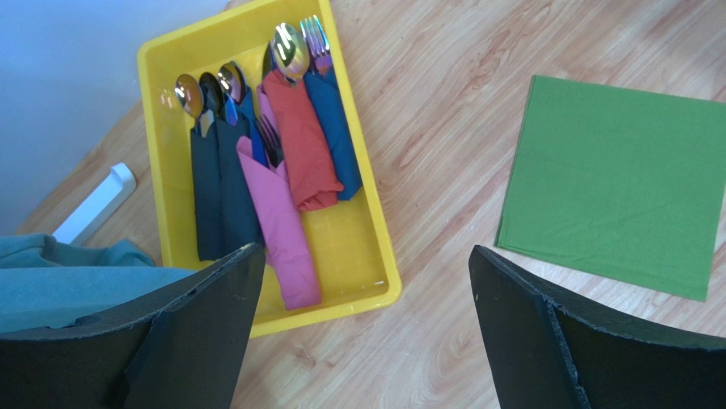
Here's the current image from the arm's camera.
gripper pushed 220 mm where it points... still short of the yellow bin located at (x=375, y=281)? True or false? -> false
